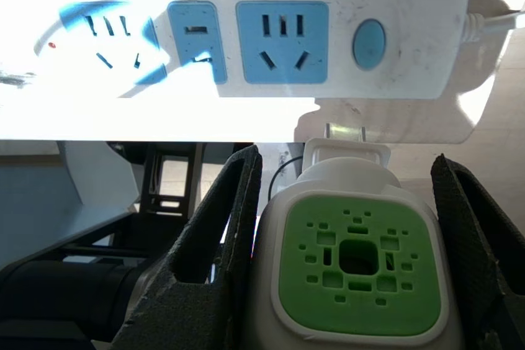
Which side of the round blue button at pixel (370, 35) is the midpoint between the power strip at pixel (285, 26) and the round blue button at pixel (370, 35), right or left?
=> left
Sweeping your eyes across this photo in one direction, from which side, left or right, should you start so that the power strip at pixel (285, 26) is seen before the round blue button at pixel (370, 35)?
=> left
